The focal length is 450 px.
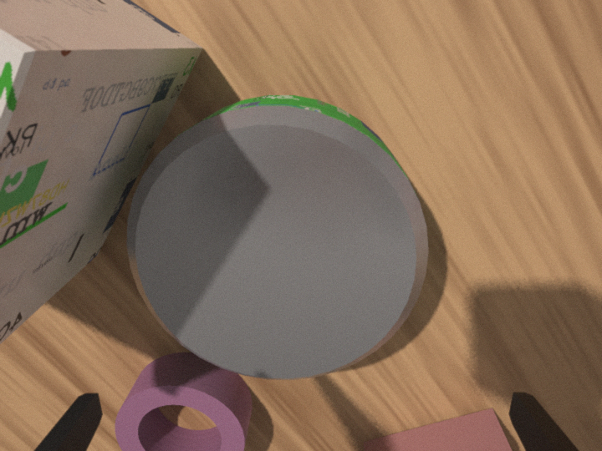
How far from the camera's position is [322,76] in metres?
0.138

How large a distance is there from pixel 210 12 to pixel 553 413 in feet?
0.640

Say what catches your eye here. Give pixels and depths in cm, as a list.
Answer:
- can (278,239): 12.1 cm

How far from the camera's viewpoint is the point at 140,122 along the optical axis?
4.69 inches

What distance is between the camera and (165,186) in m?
0.117

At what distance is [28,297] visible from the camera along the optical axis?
0.374 feet

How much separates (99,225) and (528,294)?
0.149 meters

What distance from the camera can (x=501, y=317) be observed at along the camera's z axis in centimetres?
16.6

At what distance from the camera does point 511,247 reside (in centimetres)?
15.6

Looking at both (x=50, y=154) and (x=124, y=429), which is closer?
(x=50, y=154)

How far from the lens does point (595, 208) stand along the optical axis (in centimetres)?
14.9

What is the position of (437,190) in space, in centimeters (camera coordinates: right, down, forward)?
(4.5, -1.2, 15.0)

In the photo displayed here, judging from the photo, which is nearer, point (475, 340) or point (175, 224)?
point (175, 224)

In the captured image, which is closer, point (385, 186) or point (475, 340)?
point (385, 186)

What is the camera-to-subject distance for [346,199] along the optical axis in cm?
11.5

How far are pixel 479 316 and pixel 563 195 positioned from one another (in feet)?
0.169

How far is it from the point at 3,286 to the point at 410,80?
0.119 meters

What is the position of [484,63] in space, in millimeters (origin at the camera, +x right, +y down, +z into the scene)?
(55, -48, 134)
